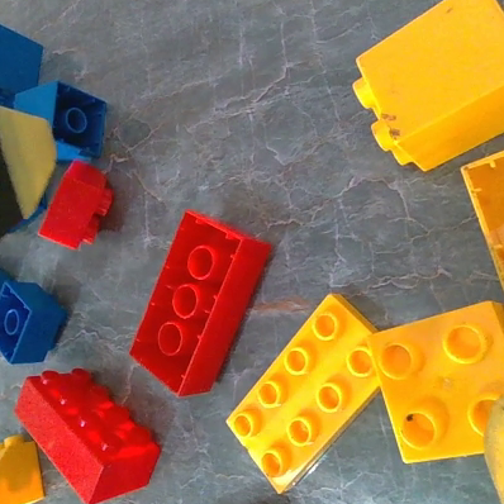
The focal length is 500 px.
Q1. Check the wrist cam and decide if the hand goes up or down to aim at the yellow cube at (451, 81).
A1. up

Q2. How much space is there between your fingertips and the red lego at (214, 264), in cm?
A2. 9.3

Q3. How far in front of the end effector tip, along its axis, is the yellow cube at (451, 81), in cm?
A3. 6.8

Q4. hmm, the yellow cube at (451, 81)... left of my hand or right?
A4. right

